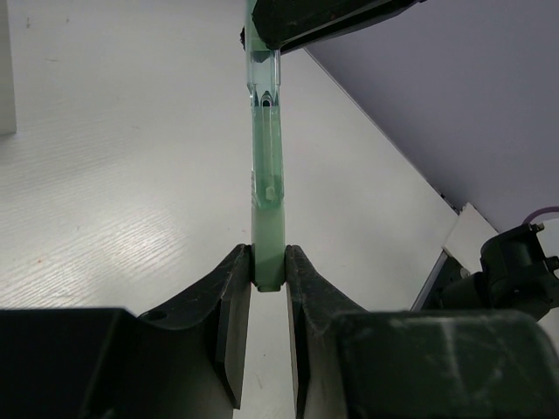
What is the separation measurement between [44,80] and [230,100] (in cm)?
20.9

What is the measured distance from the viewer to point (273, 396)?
27.4 cm

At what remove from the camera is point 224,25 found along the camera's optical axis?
0.562 metres

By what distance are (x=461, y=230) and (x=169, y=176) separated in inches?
19.30

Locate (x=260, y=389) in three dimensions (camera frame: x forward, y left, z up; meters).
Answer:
(0.272, 0.017, -0.141)

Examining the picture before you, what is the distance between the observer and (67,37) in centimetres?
37.2

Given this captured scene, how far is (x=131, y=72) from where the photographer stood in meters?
0.392

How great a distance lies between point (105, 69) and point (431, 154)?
565 mm

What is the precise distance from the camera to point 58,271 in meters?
0.246

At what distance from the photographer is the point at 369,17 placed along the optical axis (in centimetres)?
14.4

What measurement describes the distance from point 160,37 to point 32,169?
0.903 feet

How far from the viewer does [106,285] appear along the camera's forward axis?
0.258 metres

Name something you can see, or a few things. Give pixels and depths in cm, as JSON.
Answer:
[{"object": "green pen", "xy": [266, 166], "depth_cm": 13.2}]

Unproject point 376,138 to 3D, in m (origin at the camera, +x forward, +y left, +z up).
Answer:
(0.625, -0.174, 0.139)

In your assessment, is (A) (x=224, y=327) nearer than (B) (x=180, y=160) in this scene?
Yes

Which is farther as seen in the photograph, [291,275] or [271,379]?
[271,379]

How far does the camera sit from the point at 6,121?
27.0cm

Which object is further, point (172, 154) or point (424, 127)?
point (424, 127)
